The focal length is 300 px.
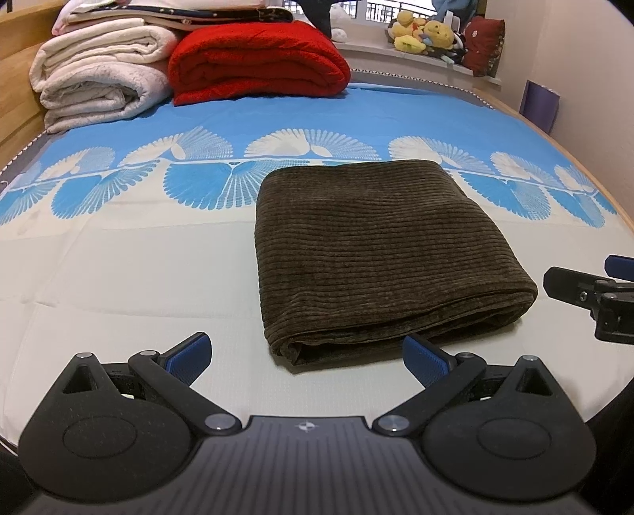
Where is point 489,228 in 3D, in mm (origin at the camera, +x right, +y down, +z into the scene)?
(226, -50, 318)

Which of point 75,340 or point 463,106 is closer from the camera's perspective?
point 75,340

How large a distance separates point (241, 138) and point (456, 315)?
1.905 ft

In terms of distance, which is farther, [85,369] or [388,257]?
[388,257]

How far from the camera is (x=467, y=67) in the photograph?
114.3 cm

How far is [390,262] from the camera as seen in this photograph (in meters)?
0.29

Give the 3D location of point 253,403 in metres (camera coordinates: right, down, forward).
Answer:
(-0.051, 0.126, 0.256)

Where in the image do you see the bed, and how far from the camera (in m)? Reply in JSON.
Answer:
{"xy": [118, 277], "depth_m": 0.346}

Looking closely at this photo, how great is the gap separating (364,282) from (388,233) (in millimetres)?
69

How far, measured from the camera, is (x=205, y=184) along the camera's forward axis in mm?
492

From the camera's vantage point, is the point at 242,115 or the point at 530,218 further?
the point at 242,115

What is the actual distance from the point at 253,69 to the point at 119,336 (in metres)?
0.83

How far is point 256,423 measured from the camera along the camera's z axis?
0.06 m

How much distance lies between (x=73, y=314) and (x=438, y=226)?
47.2cm

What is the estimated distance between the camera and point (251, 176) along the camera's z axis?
51.3cm

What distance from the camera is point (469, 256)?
11.67 inches

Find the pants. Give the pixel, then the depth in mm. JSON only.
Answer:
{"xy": [380, 253], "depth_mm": 301}

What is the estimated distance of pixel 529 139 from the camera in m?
0.80

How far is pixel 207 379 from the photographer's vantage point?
0.880 ft
